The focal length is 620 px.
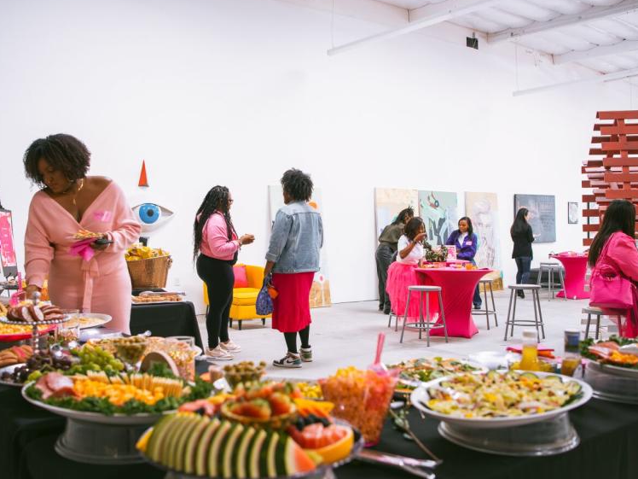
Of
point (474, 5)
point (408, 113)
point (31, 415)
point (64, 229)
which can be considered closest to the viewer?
point (31, 415)

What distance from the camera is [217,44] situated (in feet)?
27.8

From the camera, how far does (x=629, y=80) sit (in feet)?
51.9

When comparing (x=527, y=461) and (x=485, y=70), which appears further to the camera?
(x=485, y=70)

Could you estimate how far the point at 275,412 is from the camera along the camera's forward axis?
107 centimetres

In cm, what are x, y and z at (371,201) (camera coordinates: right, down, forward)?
(88, -65, 1042)

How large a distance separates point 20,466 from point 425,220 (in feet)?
33.1

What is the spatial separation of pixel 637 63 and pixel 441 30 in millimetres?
5835

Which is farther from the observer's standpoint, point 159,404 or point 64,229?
point 64,229

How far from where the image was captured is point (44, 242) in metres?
2.59

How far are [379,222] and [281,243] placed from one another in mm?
5721

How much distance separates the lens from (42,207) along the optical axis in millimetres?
2569

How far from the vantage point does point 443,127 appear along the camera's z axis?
11.5m

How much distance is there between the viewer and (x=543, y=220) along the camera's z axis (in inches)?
548

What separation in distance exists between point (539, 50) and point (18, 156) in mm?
10917

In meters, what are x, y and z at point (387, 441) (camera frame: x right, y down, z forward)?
(0.15, 0.45, 1.36)

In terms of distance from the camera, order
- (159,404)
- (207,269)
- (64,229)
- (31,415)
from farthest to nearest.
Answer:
(207,269) > (64,229) > (31,415) > (159,404)

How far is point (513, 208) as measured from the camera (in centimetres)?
1304

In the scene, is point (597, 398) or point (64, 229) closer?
point (597, 398)

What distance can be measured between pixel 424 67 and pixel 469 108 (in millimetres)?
1430

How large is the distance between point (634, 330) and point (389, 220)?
6.25 metres

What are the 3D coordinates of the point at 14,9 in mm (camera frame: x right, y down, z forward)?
(-3420, -2573, 6885)

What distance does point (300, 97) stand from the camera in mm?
9398
